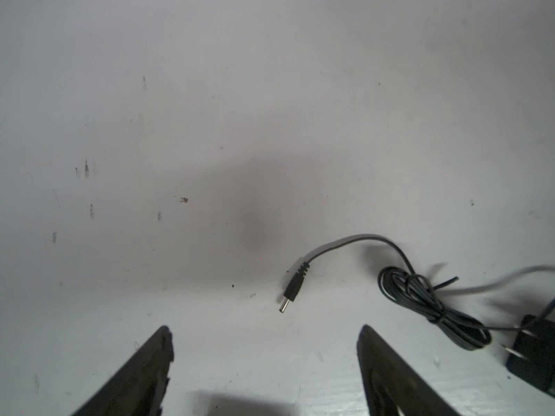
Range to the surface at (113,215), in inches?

7 inches.

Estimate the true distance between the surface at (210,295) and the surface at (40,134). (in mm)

219 millimeters.

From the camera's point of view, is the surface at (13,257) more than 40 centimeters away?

Nope.

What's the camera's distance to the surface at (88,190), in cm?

19 centimeters.

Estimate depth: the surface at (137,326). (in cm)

17 centimeters.

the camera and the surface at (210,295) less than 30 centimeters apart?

Yep.

